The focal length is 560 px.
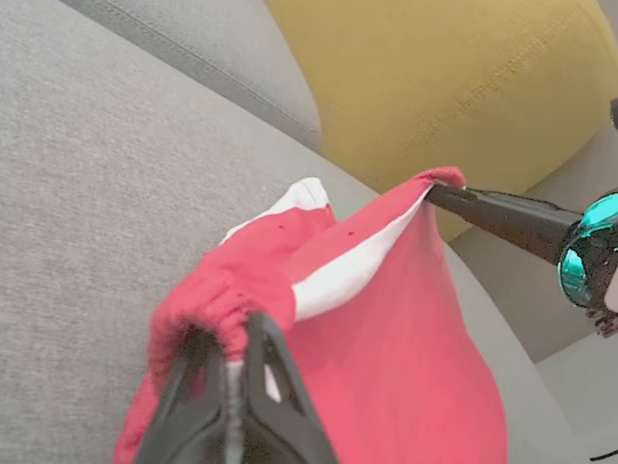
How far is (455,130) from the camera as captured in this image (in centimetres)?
77.5

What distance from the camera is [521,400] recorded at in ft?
1.681

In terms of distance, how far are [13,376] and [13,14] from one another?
0.666 ft

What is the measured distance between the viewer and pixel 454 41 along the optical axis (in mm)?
769

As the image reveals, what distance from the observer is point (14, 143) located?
7.86 inches

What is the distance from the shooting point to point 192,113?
13.78 inches

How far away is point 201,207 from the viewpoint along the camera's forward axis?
274mm

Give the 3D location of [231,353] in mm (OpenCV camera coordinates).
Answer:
(-13, 20, 90)

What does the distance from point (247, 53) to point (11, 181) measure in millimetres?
508

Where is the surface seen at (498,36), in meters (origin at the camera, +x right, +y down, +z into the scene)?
(0.230, -0.239, 0.746)

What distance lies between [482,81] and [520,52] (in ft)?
0.172

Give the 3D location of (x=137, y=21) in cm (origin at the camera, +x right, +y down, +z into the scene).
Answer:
(-16.0, -19.7, 52.6)

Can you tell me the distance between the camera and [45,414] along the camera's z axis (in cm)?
14.3

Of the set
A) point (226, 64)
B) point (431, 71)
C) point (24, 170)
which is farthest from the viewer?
point (431, 71)

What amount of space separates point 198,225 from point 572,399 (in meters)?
1.015

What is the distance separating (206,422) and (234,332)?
0.021 meters

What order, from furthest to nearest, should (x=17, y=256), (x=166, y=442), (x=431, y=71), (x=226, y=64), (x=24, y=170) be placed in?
1. (x=431, y=71)
2. (x=226, y=64)
3. (x=24, y=170)
4. (x=17, y=256)
5. (x=166, y=442)

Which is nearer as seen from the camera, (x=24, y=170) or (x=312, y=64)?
(x=24, y=170)

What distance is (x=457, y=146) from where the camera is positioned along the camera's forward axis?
0.789 m

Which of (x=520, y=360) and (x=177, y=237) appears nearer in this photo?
(x=177, y=237)

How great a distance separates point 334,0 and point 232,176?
26.51 inches

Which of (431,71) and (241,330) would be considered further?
(431,71)

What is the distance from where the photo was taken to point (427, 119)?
0.775 meters
